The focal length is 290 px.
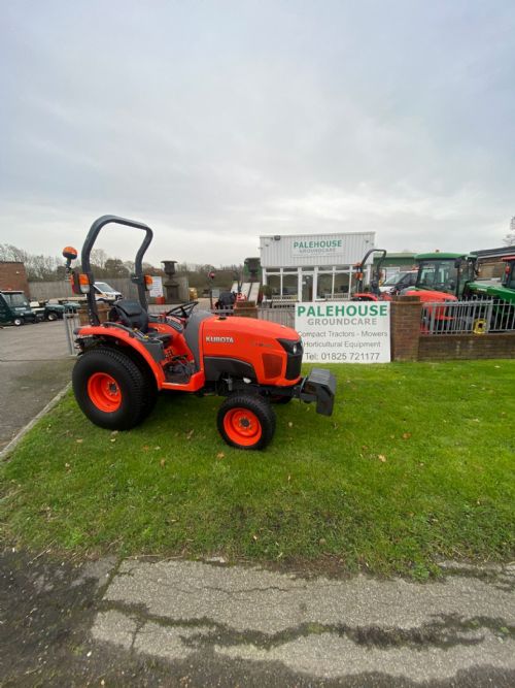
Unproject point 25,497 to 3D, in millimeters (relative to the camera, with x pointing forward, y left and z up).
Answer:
(2316, 1861, -1230)

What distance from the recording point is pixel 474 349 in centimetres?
584

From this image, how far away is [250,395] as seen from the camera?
279cm

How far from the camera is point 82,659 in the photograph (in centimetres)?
134

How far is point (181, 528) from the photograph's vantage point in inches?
79.0

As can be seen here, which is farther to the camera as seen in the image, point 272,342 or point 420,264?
point 420,264

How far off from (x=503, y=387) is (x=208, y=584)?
16.0ft

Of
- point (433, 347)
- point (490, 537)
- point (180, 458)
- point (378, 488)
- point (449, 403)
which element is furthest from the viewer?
point (433, 347)

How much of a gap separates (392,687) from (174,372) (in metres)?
2.74

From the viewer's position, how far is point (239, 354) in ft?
9.42

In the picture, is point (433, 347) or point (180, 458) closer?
point (180, 458)

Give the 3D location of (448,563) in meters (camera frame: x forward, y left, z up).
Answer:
(1.77, -1.17, -1.34)

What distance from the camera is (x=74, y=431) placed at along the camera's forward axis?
130 inches

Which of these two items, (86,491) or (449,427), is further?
(449,427)

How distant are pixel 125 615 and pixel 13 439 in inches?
105

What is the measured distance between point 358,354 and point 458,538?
4.27 m

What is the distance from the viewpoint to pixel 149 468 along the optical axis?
2.62 metres

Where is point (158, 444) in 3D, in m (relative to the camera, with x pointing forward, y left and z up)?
(3.03, 1.04, -1.05)

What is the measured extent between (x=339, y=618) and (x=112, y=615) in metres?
1.19

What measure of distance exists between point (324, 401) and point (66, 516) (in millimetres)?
2295

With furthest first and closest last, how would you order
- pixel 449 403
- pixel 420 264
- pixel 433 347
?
pixel 420 264
pixel 433 347
pixel 449 403

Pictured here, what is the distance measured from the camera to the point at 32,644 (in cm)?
141

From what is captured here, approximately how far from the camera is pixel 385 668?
4.25ft
